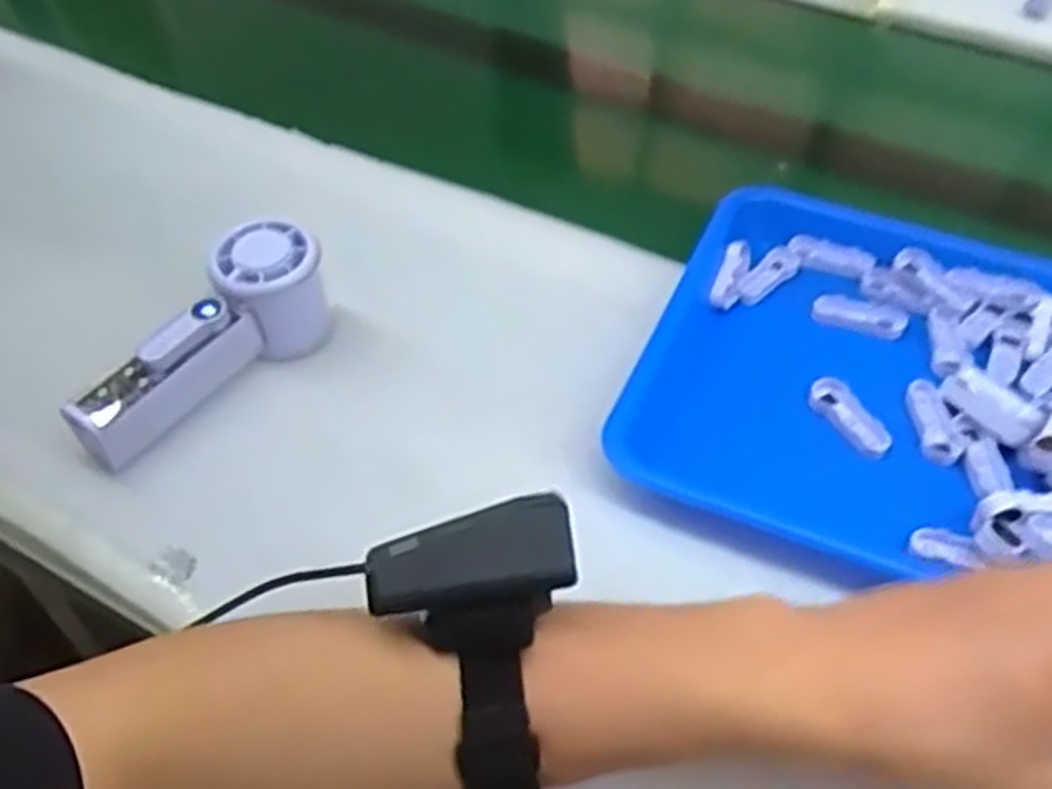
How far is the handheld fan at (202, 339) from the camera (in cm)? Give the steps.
Edge pixels: (63, 418), (320, 258)
Physical size ≈ 15.9 cm
Size in pixels = √((320 - 63)² + (418 - 258)²) = 303 px
Focal length ≈ 930 px
Distance = focal length × physical size / size in pixels = 930 × 15.9 / 303 = 48.8 cm
